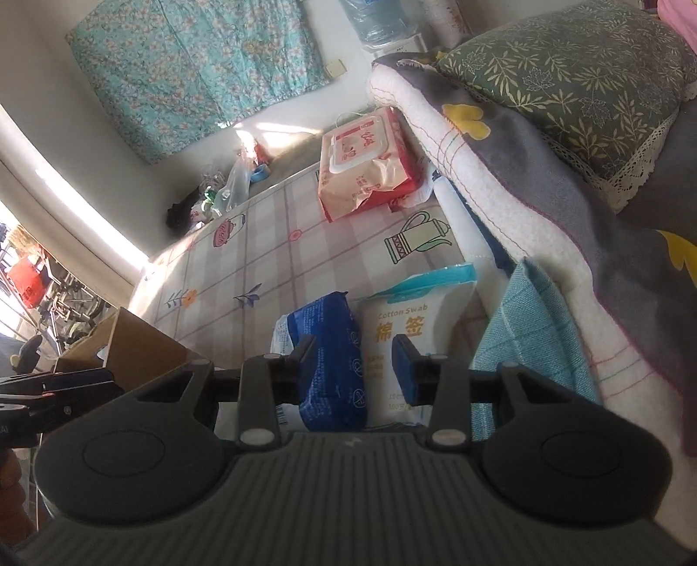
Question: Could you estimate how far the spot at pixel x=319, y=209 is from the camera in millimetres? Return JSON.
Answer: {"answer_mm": 447}

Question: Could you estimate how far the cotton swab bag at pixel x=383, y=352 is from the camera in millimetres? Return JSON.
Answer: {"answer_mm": 238}

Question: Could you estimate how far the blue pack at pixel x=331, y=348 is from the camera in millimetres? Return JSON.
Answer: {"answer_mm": 241}

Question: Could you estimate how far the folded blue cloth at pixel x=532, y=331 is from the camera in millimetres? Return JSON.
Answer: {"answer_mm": 172}

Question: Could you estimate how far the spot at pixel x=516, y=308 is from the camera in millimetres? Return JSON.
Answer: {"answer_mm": 187}

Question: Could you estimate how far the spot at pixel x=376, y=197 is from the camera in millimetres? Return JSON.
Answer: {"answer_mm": 361}

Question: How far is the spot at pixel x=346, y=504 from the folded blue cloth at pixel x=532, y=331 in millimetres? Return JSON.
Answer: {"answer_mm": 170}

